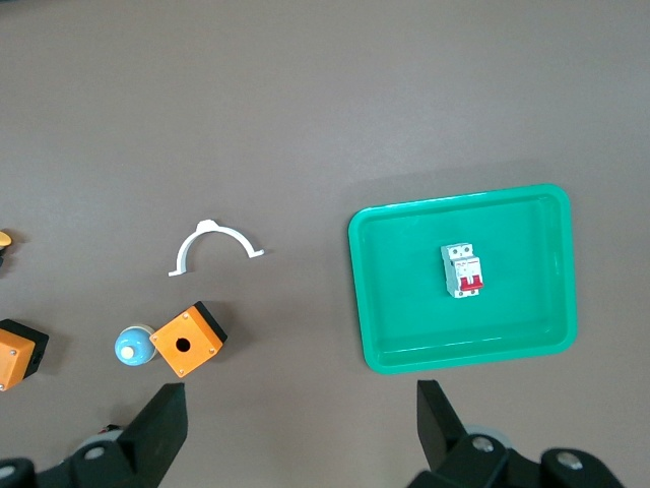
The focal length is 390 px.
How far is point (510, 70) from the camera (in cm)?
57.6
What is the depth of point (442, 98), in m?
0.584
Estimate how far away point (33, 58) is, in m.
0.588
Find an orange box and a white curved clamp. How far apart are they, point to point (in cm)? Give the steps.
Orange box: pixel (193, 338), depth ≈ 57.5 cm
White curved clamp: pixel (206, 226), depth ≈ 60.4 cm
Offset in the image plane ≈ 16.6 cm
Depth offset = 60.4 − 57.5 = 2.9 cm
Straight-line distance = √(offset in the image plane² + depth offset²) = √(16.6² + 2.9²) = 16.9 cm
